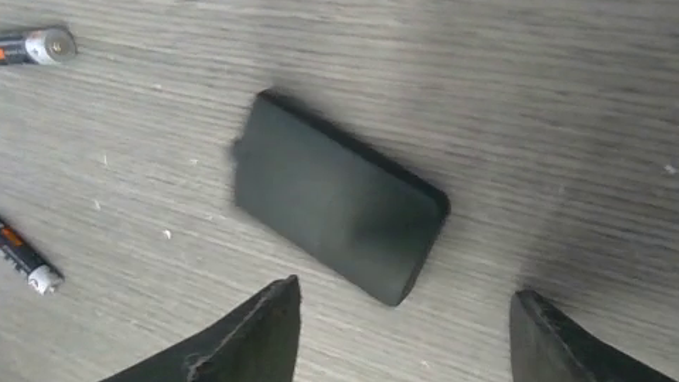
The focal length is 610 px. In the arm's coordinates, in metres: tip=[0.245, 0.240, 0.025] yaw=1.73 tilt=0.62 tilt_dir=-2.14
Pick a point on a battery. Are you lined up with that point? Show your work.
Battery: at (0, 236)
Where the gripper would land if it went straight down: (424, 278)
Offset right in the picture ≈ -0.196 m
Offset up in the picture ≈ -0.035 m (measured parallel to the ground, though from here the point appears above the landing spot)
Picture right, in the arm's axes = (cos(yaw), sin(yaw)) = (cos(1.73), sin(1.73)) = (-0.159, 0.987)
Picture up, in the arm's axes = (-sin(yaw), cos(yaw)) = (-0.987, -0.159)
Move = offset right × picture right + offset up × picture up = -0.196 × (-0.159, 0.987) + (-0.035) × (-0.987, -0.159) = (0.066, -0.188) m
Goal = tip + move = (0.245, 0.240) + (0.066, -0.188) = (0.311, 0.052) m
Distance to move = √(0.066² + (-0.188)²) = 0.199 m
Lined up (within 0.02 m)? 0.199 ≥ 0.02, so no
